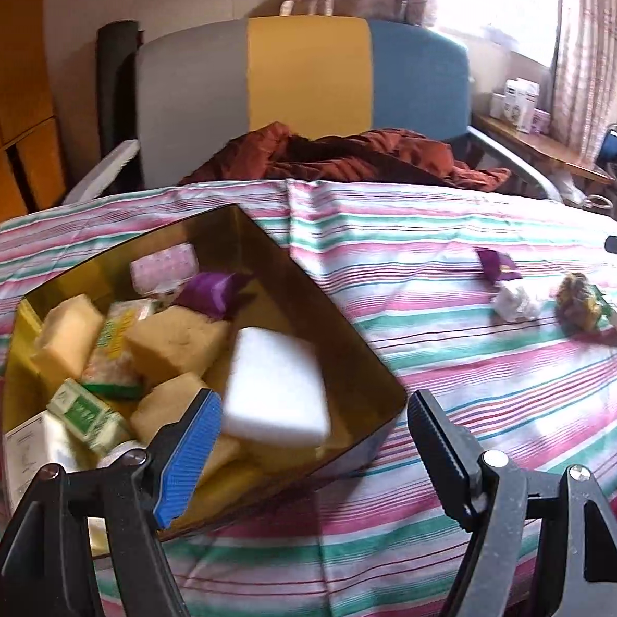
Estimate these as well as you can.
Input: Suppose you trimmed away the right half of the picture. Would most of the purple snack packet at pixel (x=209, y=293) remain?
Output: Yes.
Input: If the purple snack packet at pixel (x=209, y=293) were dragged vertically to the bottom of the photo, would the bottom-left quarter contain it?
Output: Yes.
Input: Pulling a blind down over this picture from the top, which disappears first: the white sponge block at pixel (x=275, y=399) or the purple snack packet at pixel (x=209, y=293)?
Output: The purple snack packet.
